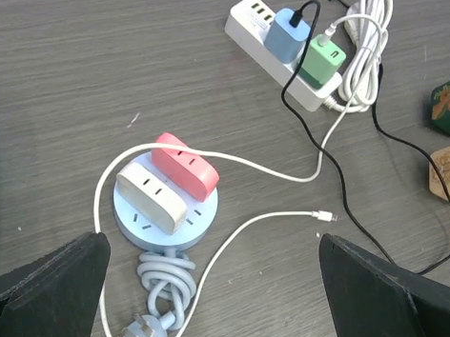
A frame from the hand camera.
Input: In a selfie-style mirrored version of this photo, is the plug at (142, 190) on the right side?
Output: yes
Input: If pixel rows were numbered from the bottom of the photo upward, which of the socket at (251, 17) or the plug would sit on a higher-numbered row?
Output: the socket
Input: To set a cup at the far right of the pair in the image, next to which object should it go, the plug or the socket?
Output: the socket
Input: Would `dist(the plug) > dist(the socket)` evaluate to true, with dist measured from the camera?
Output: no
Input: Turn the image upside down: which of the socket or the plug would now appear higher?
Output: the plug
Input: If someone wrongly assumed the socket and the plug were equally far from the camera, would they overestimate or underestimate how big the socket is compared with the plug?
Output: underestimate
